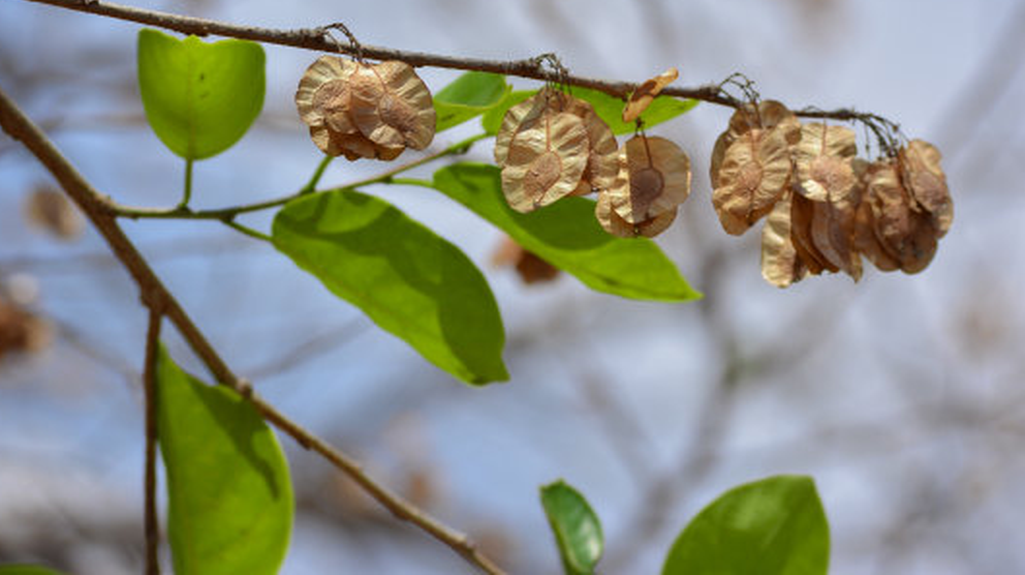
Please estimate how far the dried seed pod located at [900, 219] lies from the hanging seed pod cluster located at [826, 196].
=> 1.8 centimeters
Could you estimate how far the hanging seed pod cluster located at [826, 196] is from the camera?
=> 37.4 centimeters
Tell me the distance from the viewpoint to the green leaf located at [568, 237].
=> 42.8 centimeters
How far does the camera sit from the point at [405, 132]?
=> 37.0 centimeters
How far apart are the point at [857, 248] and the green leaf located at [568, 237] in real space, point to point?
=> 7.9 centimeters
